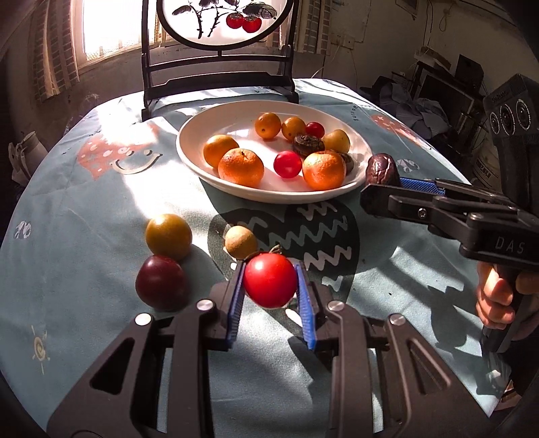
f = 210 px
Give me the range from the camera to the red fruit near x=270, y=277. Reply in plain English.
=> It's roughly 10.1cm from the lens.
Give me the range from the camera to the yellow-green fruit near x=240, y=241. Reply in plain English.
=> It's roughly 15.4cm from the lens.
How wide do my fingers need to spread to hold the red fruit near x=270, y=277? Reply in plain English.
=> It measures about 2.9cm.
